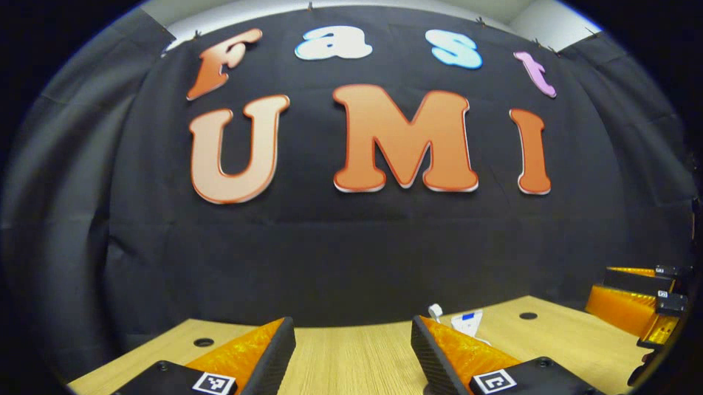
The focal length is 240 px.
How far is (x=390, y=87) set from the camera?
0.66 m

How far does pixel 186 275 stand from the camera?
572 millimetres

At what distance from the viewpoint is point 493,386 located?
0.151 feet

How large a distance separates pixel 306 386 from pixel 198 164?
0.72 meters

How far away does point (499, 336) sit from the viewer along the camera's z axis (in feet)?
1.32

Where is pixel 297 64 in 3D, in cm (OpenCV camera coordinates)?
(-17.7, -52.5, 67.6)

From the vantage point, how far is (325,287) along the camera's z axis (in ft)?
1.93

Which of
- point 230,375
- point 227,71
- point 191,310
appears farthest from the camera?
point 227,71

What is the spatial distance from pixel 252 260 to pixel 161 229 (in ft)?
1.22

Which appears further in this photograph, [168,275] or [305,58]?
[305,58]

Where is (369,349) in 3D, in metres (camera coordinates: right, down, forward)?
(0.044, 0.404, 0.449)

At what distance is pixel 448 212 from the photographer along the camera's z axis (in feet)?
2.02

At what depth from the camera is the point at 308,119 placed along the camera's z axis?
0.65m

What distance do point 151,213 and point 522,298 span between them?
1349 millimetres

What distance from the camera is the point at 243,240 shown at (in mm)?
596

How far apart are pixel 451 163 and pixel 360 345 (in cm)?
60.5

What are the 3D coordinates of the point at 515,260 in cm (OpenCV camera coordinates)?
(53.6, 21.1, 60.5)

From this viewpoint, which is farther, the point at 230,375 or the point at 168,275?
the point at 168,275

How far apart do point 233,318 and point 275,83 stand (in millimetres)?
841

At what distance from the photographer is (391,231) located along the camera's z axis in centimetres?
60.8

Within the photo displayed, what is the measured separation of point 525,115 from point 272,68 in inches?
36.36

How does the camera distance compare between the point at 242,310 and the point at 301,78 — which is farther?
the point at 301,78

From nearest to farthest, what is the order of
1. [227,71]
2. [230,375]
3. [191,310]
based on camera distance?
[230,375], [191,310], [227,71]
